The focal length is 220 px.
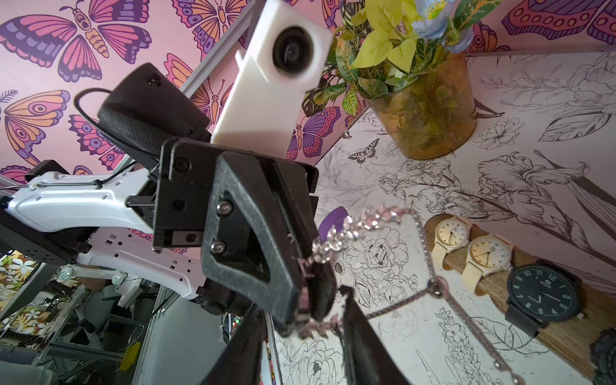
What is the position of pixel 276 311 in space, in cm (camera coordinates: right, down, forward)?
(-0.9, 4.0, 7.5)

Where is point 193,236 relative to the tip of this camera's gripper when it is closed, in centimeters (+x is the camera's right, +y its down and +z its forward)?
(-7.0, -2.2, 4.3)

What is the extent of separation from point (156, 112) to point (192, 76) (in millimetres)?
470

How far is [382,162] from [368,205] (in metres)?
0.109

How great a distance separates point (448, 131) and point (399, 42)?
175 millimetres

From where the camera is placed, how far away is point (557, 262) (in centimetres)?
24.1

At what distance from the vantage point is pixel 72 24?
47.1 centimetres

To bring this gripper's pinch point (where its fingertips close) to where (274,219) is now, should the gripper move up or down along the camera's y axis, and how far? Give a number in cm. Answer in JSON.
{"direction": "up", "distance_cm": 3.9}

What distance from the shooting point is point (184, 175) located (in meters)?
0.113

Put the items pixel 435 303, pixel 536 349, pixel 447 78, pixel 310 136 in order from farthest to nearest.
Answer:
pixel 310 136
pixel 447 78
pixel 435 303
pixel 536 349

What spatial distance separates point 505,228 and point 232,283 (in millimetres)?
355

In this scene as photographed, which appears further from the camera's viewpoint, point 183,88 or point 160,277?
point 183,88

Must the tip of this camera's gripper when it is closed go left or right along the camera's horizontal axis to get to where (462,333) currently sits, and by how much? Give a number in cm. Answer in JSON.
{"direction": "right", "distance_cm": 19.2}

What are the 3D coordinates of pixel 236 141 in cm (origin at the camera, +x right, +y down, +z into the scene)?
(-4.0, -2.7, 13.2)

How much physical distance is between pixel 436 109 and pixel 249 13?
0.483 meters

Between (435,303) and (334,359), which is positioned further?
(334,359)

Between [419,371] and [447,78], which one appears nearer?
[419,371]

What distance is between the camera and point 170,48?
0.537 metres

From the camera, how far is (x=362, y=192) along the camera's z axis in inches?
19.37

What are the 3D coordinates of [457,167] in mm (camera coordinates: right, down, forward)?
(270, -34, 376)

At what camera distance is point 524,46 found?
0.432 meters

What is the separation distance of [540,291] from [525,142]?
252 mm

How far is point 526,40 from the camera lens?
423mm

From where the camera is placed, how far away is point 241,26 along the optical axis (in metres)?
0.539

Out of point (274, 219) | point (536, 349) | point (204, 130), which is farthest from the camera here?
point (536, 349)

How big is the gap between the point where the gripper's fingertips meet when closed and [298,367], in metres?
0.365

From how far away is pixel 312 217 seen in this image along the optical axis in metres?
0.099
